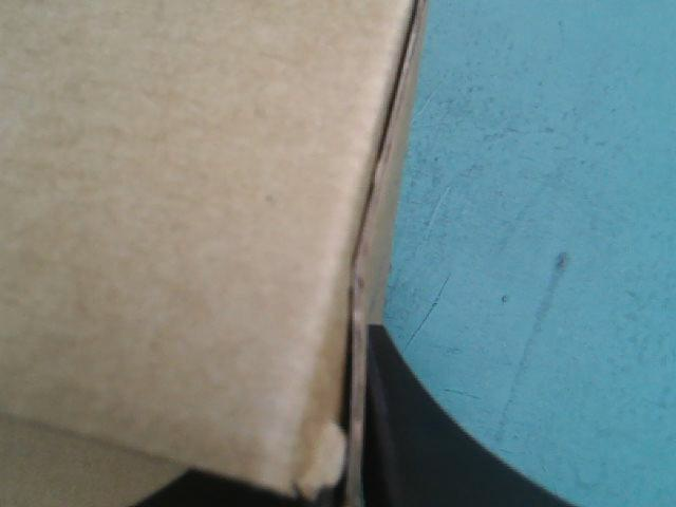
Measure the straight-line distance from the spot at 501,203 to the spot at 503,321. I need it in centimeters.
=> I'd say 6.5 centimeters.
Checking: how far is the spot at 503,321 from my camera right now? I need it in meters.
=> Looks like 0.278 meters.
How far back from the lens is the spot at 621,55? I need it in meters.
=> It's about 0.311 meters away.
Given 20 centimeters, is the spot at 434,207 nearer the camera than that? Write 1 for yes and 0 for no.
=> 0
